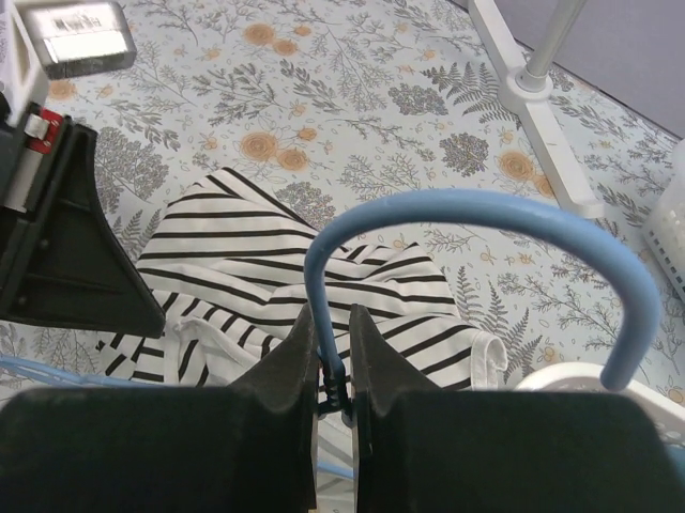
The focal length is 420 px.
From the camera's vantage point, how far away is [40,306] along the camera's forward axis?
8.26 inches

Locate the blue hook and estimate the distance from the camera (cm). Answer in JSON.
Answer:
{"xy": [481, 208], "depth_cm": 6.6}

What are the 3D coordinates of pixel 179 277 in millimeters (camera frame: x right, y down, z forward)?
(-141, 14, 362)

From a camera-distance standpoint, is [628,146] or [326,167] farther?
[628,146]

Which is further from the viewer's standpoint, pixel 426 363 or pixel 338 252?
pixel 338 252

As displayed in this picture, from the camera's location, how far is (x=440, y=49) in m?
0.55

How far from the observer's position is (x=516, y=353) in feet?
1.25

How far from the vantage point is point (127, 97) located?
0.48 meters

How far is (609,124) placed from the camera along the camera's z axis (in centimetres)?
51.3

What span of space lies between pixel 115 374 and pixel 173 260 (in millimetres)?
106

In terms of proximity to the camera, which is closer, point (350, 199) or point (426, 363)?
point (426, 363)

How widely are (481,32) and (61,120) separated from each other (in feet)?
1.78

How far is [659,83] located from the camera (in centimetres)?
51.6

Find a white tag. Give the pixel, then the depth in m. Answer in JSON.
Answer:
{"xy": [74, 28], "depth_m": 0.192}

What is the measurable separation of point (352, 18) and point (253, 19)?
0.433 feet

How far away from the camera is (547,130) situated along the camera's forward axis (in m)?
0.48

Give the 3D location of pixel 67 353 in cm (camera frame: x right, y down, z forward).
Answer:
(-23.4, 7.8, 35.4)

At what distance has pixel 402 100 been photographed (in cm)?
50.4

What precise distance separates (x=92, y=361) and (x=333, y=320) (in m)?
0.21
